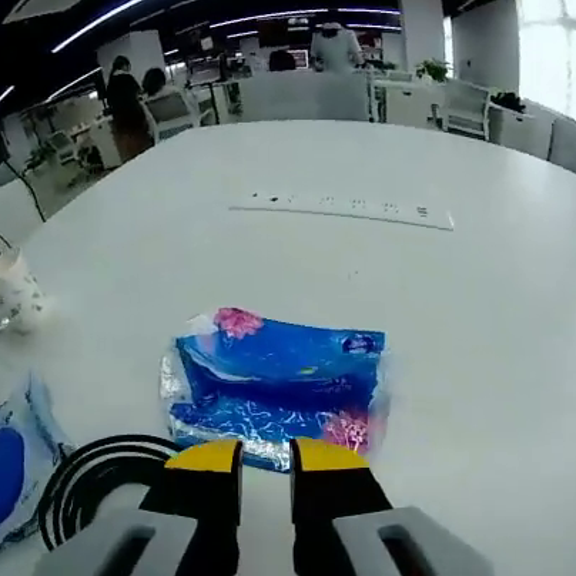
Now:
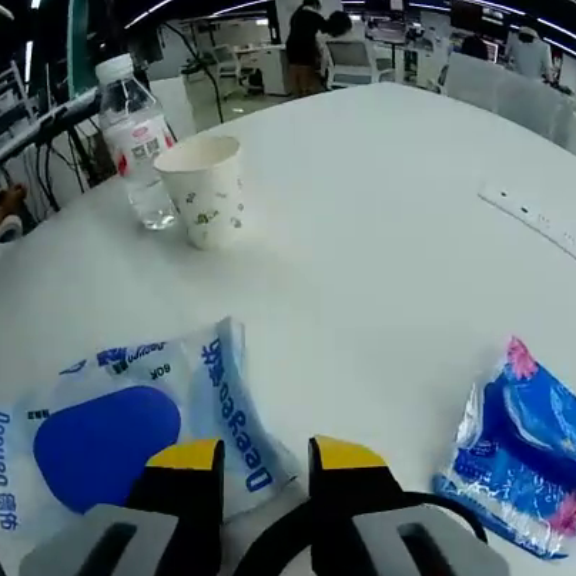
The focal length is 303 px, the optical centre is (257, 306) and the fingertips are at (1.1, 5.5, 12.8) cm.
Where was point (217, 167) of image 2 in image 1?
[7, 274]
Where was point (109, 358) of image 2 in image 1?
out of view
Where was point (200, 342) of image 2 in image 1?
[23, 391]
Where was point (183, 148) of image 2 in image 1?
out of view
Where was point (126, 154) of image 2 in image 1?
out of view
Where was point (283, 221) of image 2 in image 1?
[72, 294]
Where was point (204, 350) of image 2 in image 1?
[25, 394]
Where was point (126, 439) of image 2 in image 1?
[2, 467]
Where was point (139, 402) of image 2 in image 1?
[3, 440]
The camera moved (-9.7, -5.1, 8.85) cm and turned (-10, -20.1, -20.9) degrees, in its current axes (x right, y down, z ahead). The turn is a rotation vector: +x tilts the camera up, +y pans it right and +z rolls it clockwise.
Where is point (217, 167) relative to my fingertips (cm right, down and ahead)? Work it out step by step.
In image 1: (7, 274)
Lens distortion: too large to triangulate
Depth ≈ 18.4 cm
Right of the camera ≈ -2.6 cm
Down from the camera ≈ -9.2 cm
From the fingertips = (right, down, depth) − fingertips = (-2.6, -9.2, 18.4) − (1.1, 5.5, 12.8) = (-3.7, -14.7, 5.6) cm
Would the fingertips close on that exact spot? no
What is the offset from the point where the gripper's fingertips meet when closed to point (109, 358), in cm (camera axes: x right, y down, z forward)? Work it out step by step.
In image 1: out of view, so can't triangulate
Depth ≈ 18.6 cm
Right of the camera ≈ -10.1 cm
Down from the camera ≈ 3.6 cm
From the fingertips = (right, down, depth) − fingertips = (-10.1, 3.6, 18.6) − (1.1, 5.5, 12.8) = (-11.2, -1.9, 5.8) cm
Would the fingertips close on that exact spot? no
